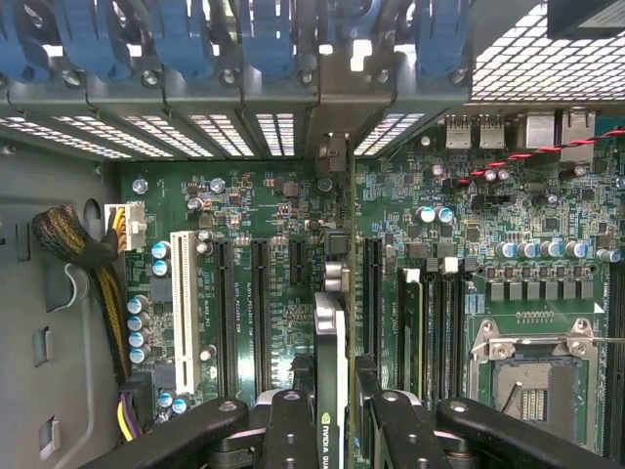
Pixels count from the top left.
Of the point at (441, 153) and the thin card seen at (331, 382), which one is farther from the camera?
point at (441, 153)

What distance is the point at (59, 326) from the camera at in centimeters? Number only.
16.4

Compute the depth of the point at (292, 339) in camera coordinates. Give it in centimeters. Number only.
21.5

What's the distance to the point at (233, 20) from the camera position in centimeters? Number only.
9.5

